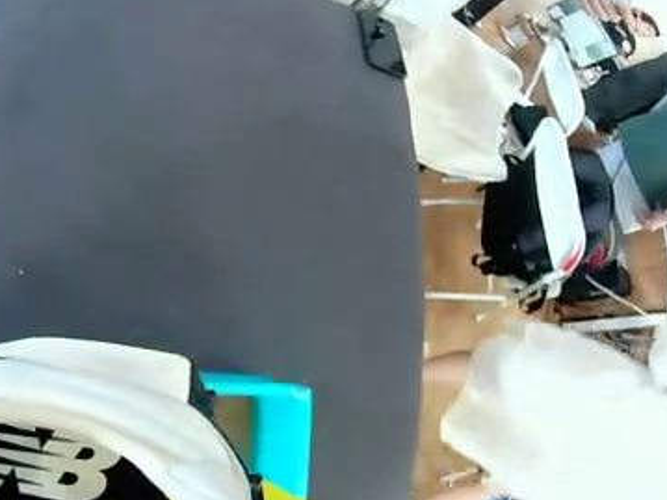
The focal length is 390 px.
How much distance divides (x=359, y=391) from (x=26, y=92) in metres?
0.565

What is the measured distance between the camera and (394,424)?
0.468 metres

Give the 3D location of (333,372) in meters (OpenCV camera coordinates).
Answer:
(0.002, 0.141, 0.444)

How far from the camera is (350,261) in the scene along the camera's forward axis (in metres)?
0.491

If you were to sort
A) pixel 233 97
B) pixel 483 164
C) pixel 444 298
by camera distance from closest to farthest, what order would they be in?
pixel 233 97 → pixel 483 164 → pixel 444 298

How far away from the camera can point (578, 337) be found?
0.708 meters

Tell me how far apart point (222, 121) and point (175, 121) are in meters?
0.057

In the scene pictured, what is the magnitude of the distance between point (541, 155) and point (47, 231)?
1.150 meters

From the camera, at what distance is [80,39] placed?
40.6 centimetres

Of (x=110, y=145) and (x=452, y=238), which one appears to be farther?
(x=452, y=238)

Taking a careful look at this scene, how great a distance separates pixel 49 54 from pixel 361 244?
19.35 inches

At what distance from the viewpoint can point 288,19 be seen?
56.8 centimetres

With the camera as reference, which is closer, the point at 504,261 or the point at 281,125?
the point at 281,125

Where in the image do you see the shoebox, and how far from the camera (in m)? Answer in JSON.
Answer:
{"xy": [277, 422], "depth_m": 0.312}

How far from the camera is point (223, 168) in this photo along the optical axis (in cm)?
44.4

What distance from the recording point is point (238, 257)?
42.5 centimetres

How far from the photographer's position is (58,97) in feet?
1.226

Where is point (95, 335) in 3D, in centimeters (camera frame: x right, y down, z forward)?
(-23.5, 7.9, 33.2)
